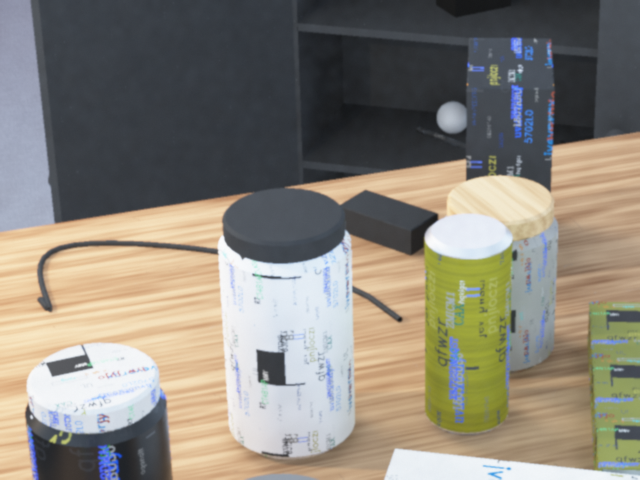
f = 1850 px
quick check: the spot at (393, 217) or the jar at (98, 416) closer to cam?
the jar at (98, 416)

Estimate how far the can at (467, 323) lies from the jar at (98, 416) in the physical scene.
about 27 centimeters

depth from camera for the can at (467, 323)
about 112 centimeters

